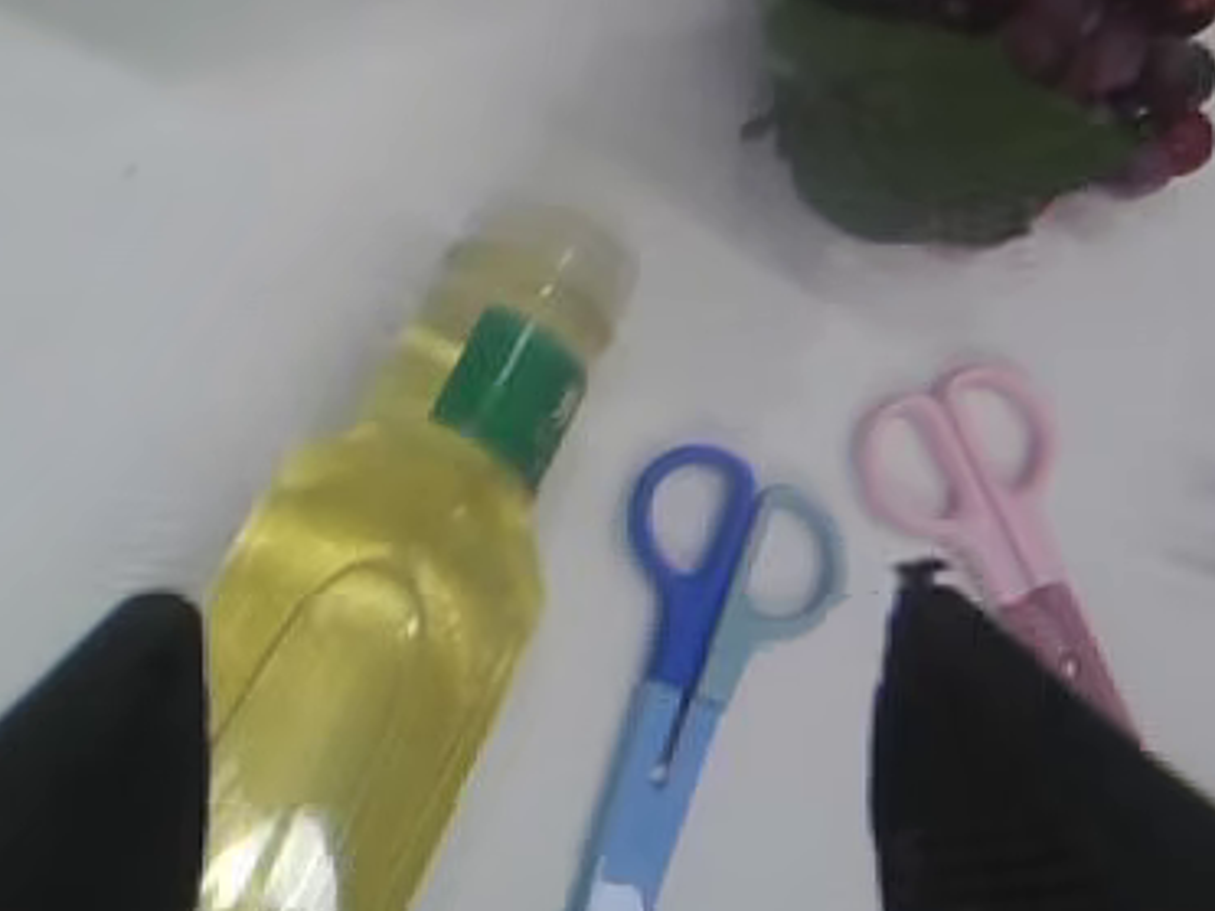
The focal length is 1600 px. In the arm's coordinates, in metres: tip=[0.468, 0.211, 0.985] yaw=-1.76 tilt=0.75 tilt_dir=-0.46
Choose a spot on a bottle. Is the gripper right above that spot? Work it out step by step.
Bottle: pixel (367, 693)
Where the gripper would land: (281, 793)
Gap right in the picture ≈ 0.014 m
Gap up in the picture ≈ 0.017 m
Picture right, in the arm's axes = (cos(yaw), sin(yaw)) = (cos(-1.76), sin(-1.76)) = (-0.188, -0.982)
Picture up, in the arm's axes = (-sin(yaw), cos(yaw)) = (0.982, -0.188)
Move = gap right · picture right + gap up · picture up = 0.014 · (-0.188, -0.982) + 0.017 · (0.982, -0.188) = (0.014, -0.017) m
Goal = tip + move = (0.468, 0.211) + (0.014, -0.017) = (0.482, 0.194) m
Length of the move = √(0.014² + (-0.017)²) = 0.022 m
Lined up (within 0.02 m)? 0.022 ≥ 0.02, so no
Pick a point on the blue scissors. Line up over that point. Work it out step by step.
Blue scissors: pixel (677, 693)
Where the gripper would land: (281, 793)
Gap right in the picture ≈ 0.090 m
Gap up in the picture ≈ 0.024 m
Picture right, in the arm's axes = (cos(yaw), sin(yaw)) = (cos(-1.76), sin(-1.76)) = (-0.188, -0.982)
Picture up, in the arm's axes = (-sin(yaw), cos(yaw)) = (0.982, -0.188)
Move = gap right · picture right + gap up · picture up = 0.090 · (-0.188, -0.982) + 0.024 · (0.982, -0.188) = (0.007, -0.093) m
Goal = tip + move = (0.468, 0.211) + (0.007, -0.093) = (0.475, 0.118) m
Length of the move = √(0.007² + (-0.093)²) = 0.093 m
Lined up to begin with (within 0.02 m)? 0.093 ≥ 0.02, so no
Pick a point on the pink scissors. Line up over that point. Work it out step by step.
Pink scissors: pixel (988, 511)
Where the gripper would land: (281, 793)
Gap right in the picture ≈ 0.168 m
Gap up in the picture ≈ 0.069 m
Picture right, in the arm's axes = (cos(yaw), sin(yaw)) = (cos(-1.76), sin(-1.76)) = (-0.188, -0.982)
Picture up, in the arm's axes = (-sin(yaw), cos(yaw)) = (0.982, -0.188)
Move = gap right · picture right + gap up · picture up = 0.168 · (-0.188, -0.982) + 0.069 · (0.982, -0.188) = (0.036, -0.178) m
Goal = tip + move = (0.468, 0.211) + (0.036, -0.178) = (0.504, 0.033) m
Length of the move = √(0.036² + (-0.178)²) = 0.182 m
Lined up to begin with (within 0.02 m)? 0.182 ≥ 0.02, so no
